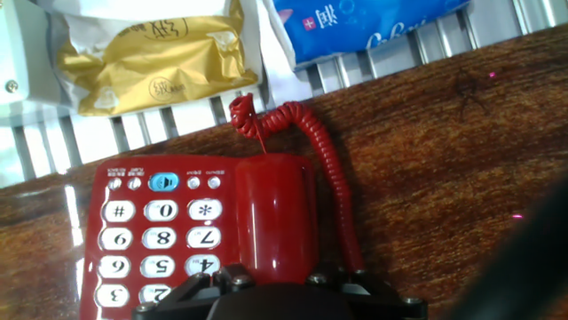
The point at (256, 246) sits 22.9 centimeters from the camera.
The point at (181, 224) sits 28.0 centimeters from the camera.
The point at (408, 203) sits 30.4 centimeters from the camera.
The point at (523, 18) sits 30.3 centimeters from the camera.
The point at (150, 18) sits 26.2 centimeters from the camera.
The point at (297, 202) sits 24.6 centimeters from the camera.
